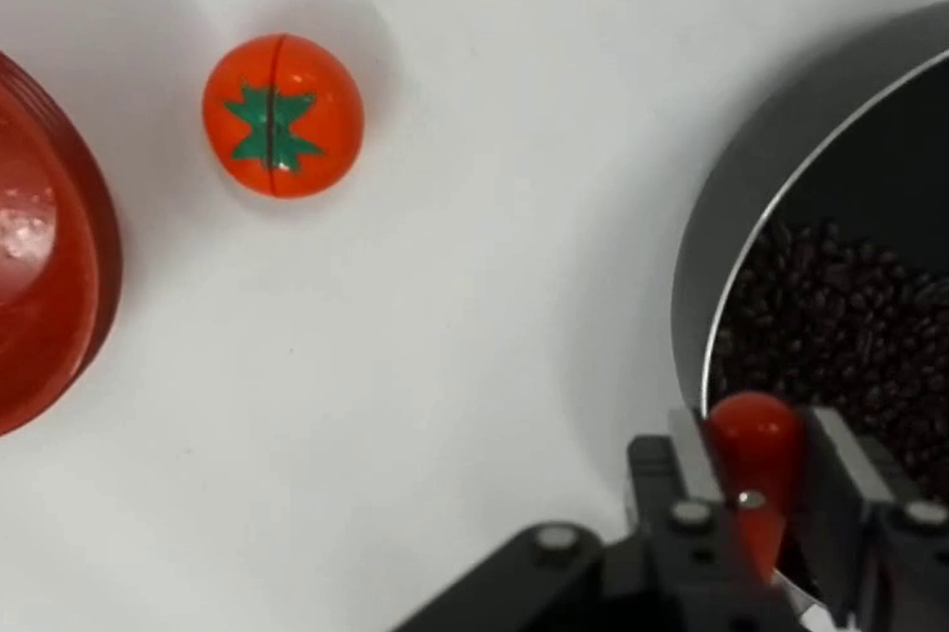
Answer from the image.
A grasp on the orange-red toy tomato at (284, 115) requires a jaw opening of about 6 centimetres.
